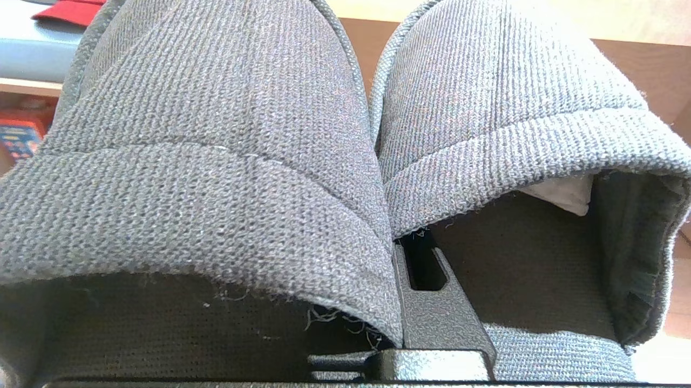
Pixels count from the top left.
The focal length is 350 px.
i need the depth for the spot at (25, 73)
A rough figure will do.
Maybe 0.69 m.

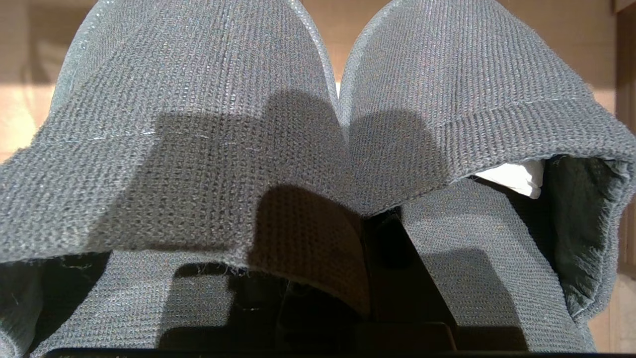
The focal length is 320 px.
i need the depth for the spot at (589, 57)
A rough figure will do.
Maybe 0.54 m.

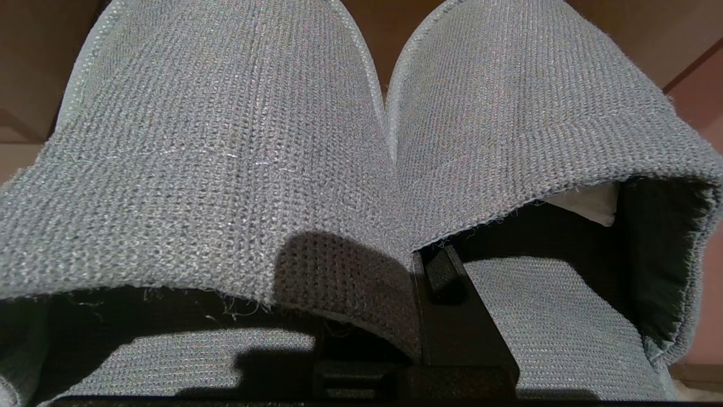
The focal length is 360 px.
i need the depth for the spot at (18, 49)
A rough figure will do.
Maybe 0.67 m.

